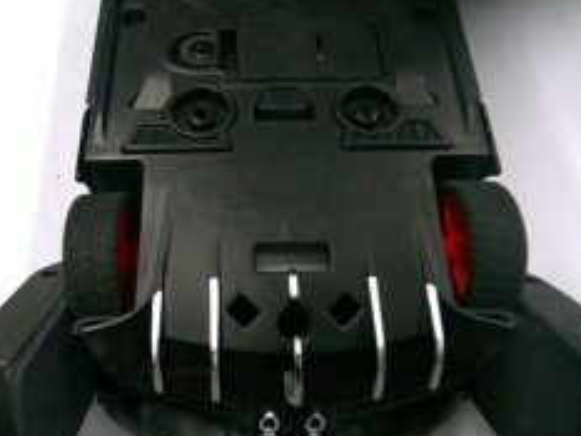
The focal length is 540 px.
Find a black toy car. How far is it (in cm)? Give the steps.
Location: (295, 255)
Edge pixels: (71, 214), (517, 214)
Size in the image = 517 − 71 = 446 px
Actual size ≈ 6.5 cm
Depth = focal length × actual size ÷ size in the image = 540 × 6.5 ÷ 446 = 7.9 cm
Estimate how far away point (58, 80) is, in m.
0.135
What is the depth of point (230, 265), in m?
0.073
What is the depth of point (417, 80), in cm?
8.6
